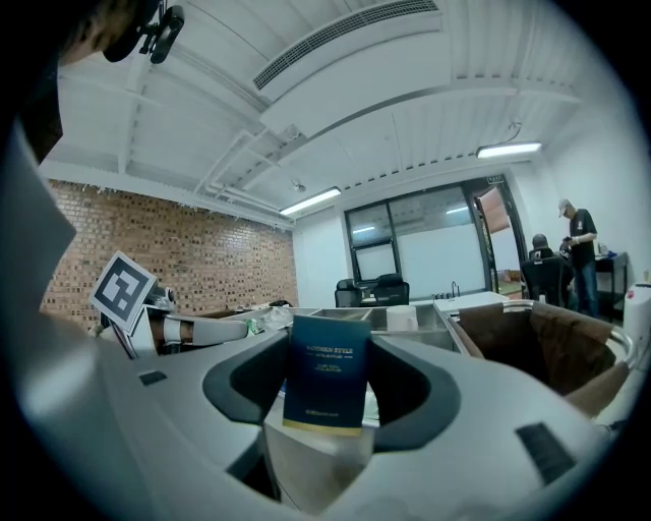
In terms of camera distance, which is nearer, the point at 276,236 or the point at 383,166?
the point at 383,166

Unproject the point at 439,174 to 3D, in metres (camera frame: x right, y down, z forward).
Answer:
(2.043, -1.491, 2.178)

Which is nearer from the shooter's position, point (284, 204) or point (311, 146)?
point (311, 146)

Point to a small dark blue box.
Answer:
(328,371)

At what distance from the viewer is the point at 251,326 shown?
581 mm

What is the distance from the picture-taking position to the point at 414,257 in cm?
264.5

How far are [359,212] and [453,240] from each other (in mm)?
1961

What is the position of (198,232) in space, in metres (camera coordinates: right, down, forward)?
(-1.917, -0.372, 1.892)

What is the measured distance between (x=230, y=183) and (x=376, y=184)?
2.61 m

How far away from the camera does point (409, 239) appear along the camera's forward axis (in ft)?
8.87

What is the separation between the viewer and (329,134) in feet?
4.59

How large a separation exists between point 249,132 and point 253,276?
2269 millimetres

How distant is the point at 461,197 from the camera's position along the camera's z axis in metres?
2.23

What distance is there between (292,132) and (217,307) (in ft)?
8.19

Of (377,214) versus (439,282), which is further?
(377,214)

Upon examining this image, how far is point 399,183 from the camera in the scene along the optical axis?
2.47 m

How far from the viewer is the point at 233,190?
1.99 m

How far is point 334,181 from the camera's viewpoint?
2651 mm
